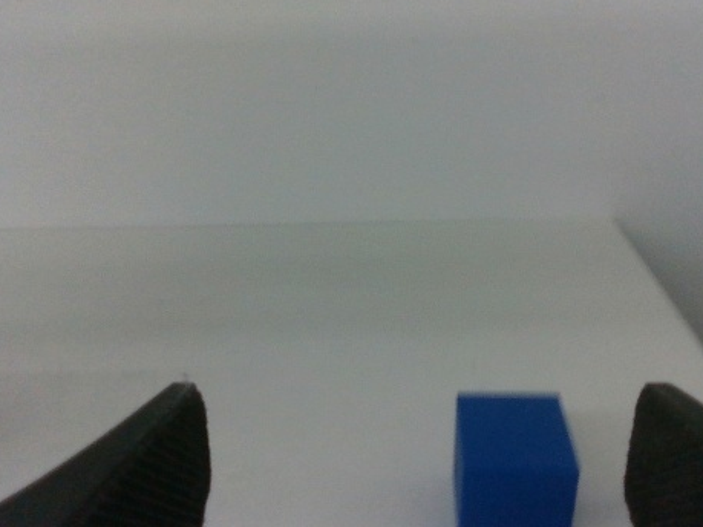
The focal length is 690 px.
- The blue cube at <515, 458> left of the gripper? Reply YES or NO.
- NO
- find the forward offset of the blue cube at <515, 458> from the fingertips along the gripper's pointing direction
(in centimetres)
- ~15.0 centimetres
